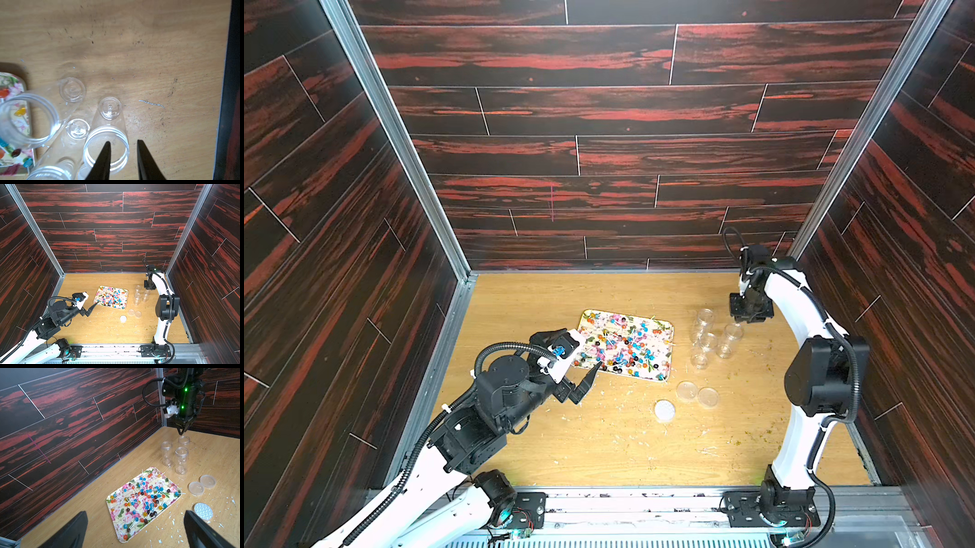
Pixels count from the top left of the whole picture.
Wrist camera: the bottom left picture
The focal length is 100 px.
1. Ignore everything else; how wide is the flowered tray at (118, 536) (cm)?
Approximately 20.7 cm.
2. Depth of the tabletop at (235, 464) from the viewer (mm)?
Approximately 442 mm.
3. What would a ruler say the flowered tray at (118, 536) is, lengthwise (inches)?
Approximately 11.9 in.
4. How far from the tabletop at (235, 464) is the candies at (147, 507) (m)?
Approximately 0.424 m.
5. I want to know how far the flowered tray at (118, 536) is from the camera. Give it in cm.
Approximately 36.6 cm.
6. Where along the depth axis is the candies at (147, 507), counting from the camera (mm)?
Approximately 410 mm.
